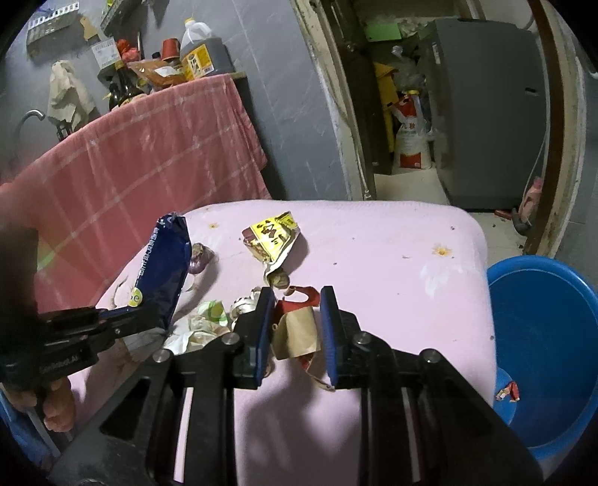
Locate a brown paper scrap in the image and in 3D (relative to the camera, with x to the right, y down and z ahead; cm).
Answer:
(295, 332), at (0.0, 4.6, 10.4)

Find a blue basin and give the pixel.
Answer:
[542, 336]

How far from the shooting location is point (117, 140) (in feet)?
0.907

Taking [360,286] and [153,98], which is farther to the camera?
[153,98]

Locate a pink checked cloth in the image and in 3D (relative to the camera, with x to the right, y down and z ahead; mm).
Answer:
(149,179), at (-266, -106, 351)

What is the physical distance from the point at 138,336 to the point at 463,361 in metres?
0.246

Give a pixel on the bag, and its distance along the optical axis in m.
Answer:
(164, 269), 0.177 m

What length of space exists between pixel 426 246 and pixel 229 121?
1.691ft

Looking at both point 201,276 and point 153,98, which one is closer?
point 201,276

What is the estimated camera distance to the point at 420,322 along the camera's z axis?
0.386ft

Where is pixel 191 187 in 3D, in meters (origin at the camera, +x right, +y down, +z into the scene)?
(-0.214, -0.104, 0.437)

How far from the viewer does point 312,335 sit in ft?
0.336

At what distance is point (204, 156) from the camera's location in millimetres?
450

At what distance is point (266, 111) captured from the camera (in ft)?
1.923

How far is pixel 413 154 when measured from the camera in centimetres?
125.4

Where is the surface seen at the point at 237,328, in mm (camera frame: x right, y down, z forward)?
(-23, 37, 87)

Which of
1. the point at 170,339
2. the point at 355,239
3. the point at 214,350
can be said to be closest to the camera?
the point at 214,350

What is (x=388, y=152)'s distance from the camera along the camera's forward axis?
1292 mm

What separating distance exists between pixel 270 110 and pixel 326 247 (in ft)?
1.754

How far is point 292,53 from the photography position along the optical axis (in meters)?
0.444

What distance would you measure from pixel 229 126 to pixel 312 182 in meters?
0.307
